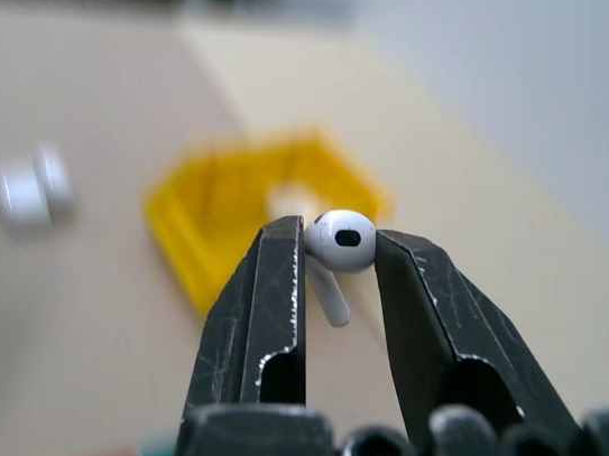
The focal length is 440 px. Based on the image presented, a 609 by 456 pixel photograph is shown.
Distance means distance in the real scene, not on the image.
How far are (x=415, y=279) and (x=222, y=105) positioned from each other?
0.51 meters

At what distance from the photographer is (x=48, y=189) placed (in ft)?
1.13

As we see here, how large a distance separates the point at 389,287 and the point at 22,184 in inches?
14.15

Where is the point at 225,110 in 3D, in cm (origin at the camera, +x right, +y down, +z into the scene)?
(-9.5, -14.3, 53.3)

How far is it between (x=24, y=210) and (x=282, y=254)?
1.120 ft

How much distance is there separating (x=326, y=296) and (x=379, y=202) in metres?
0.26

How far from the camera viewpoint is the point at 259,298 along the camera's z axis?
66mm

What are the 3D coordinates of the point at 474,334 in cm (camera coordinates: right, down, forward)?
(2.4, 1.5, 6.3)

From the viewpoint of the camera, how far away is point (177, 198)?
36.0cm

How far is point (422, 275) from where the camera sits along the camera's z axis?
0.07 meters

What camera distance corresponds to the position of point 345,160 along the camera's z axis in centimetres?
40.5

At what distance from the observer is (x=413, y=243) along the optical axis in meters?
0.08

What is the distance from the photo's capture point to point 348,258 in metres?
0.10

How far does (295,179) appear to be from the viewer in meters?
0.43

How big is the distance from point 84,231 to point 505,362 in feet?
1.14

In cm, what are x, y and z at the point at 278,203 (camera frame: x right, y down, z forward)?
(-2.3, -2.3, 40.6)

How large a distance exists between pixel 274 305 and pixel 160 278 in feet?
0.95

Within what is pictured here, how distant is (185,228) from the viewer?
1.058ft
